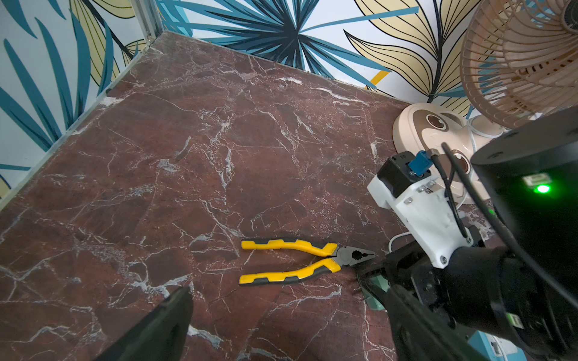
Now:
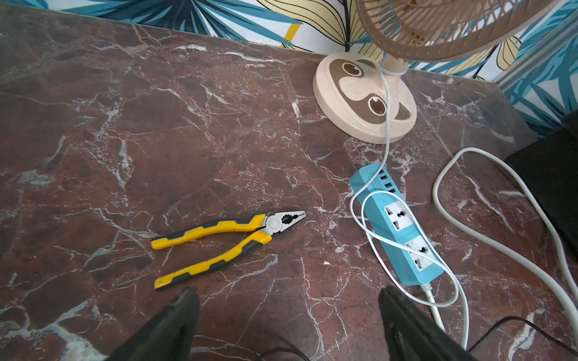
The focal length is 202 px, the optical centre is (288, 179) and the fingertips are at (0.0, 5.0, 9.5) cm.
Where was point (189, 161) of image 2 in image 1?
[276, 178]
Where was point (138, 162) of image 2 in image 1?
[237, 170]
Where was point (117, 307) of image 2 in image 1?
[206, 288]
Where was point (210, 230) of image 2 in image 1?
[288, 245]
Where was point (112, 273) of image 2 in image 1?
[207, 258]
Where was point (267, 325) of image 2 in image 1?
[324, 354]
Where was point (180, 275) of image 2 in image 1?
[260, 278]
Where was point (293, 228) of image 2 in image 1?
[359, 265]
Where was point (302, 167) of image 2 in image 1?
[374, 207]
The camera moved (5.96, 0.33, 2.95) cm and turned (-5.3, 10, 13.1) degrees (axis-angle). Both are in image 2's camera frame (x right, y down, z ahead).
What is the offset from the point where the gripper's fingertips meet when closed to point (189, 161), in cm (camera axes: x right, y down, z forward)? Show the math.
In image 1: (276, 178)
Lens distortion: small
Without the rotation = (276, 178) rotated by (5.3, -10, -13.1) degrees = (238, 166)
Disparity in x = 238 - 189 = 49 px
Pixels from centre = 238 - 288 = -50 px
Depth = (focal length × move right - pixels from centre × move ahead) / disparity = (202 × 5.96 - (-50) × 2.95) / 49 = (1203.92 - (-147.5)) / 49 = 1351.42 / 49 = 27.6 cm
Right of the camera ≈ -13.5 cm
Down from the camera ≈ -2.3 cm
Offset = (right, down, depth) - fingertips = (-13.5, -2.3, 27.6) - (0.0, 5.0, 9.5) = (-13.5, -7.3, 18.1) cm
Between the fingers? no
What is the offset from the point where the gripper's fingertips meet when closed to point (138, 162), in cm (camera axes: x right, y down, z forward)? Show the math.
In image 1: (237, 170)
Lens distortion: small
Without the rotation = (237, 170) rotated by (5.3, -10, -13.1) degrees = (194, 167)
Disparity in x = 194 - 138 = 56 px
Pixels from centre = 194 - 288 = -94 px
Depth = (focal length × move right - pixels from centre × move ahead) / disparity = (202 × 5.96 - (-94) × 2.95) / 56 = (1203.92 - (-277.3)) / 56 = 1481.22 / 56 = 26.5 cm
Right of the camera ≈ -19.8 cm
Down from the camera ≈ -2.1 cm
Offset = (right, down, depth) - fingertips = (-19.8, -2.1, 26.5) - (0.0, 5.0, 9.5) = (-19.8, -7.1, 17.0) cm
Between the fingers? no
